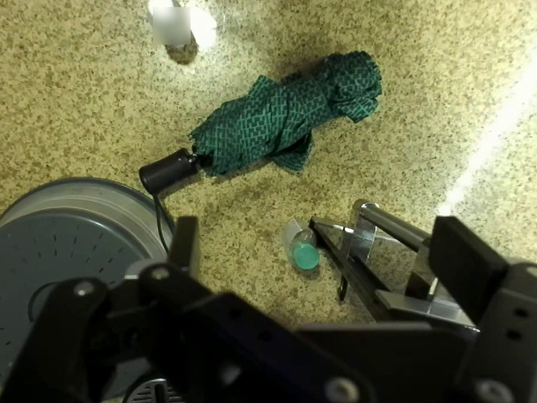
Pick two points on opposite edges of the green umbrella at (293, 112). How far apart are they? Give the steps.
Real span ≈ 20.4 cm
Endpoints: (210, 175), (369, 56)
Span in the image = sqrt((369 - 210)^2 + (175 - 56)^2) = 199 px
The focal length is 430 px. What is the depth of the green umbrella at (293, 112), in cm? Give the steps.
Depth = focal length * real span / span in the image = 430 * 20.4 / 199 = 44.1 cm
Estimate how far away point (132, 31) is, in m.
0.49
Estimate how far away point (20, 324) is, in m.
0.44
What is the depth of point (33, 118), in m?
0.50
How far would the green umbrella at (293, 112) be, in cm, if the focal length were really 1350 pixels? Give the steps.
Depth = focal length * real span / span in the image = 1350 * 20.4 / 199 = 138.4 cm
